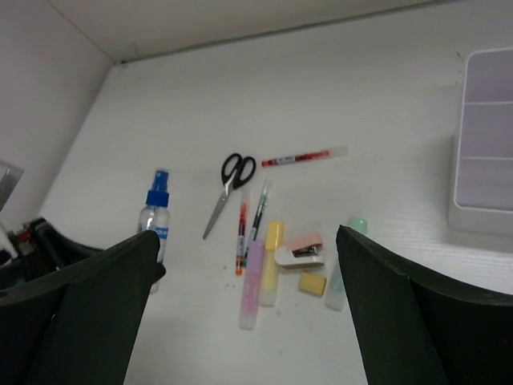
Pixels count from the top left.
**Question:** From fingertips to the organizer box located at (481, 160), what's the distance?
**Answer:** 11.3 in

